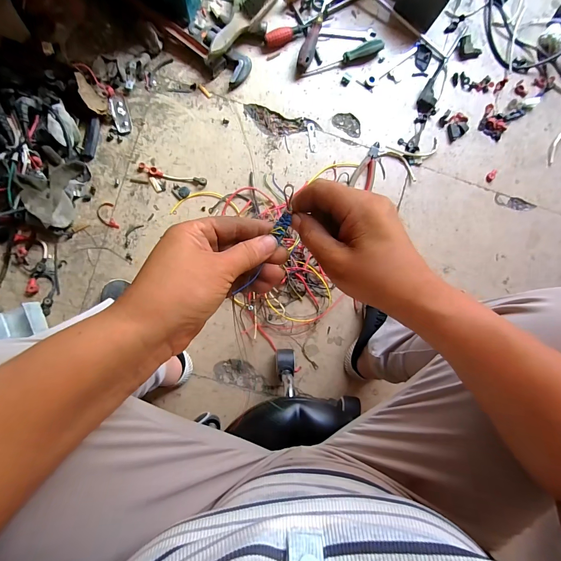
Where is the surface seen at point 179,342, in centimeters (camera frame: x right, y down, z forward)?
(-7.0, 4.3, 21.3)

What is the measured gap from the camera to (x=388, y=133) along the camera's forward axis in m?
0.710

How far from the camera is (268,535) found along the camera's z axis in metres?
0.185

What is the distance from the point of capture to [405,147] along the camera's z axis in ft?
2.322

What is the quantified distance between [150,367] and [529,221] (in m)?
0.879

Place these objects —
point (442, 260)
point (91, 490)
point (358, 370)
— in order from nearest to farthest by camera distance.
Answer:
1. point (91, 490)
2. point (358, 370)
3. point (442, 260)

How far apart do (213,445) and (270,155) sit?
575mm

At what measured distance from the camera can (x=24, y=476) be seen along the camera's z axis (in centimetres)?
17.8

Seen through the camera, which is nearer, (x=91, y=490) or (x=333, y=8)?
(x=91, y=490)

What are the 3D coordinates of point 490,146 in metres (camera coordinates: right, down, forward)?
(0.498, -0.317, 0.731)

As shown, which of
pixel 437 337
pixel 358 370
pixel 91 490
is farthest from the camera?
pixel 358 370

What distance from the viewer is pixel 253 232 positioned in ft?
0.828

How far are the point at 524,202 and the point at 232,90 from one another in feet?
2.388

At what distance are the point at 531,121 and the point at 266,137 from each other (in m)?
0.639

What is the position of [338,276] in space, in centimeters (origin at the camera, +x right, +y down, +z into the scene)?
(4.3, -0.3, 22.7)

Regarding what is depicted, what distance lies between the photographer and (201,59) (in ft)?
2.167

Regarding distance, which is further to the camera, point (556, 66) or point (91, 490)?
point (556, 66)

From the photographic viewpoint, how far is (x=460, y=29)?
724 millimetres

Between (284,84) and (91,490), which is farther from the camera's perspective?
(284,84)

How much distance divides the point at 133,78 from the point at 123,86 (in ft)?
0.082

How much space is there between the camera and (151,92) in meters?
0.660

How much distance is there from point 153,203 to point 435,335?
0.617 m

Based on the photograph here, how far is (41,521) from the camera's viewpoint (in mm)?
228
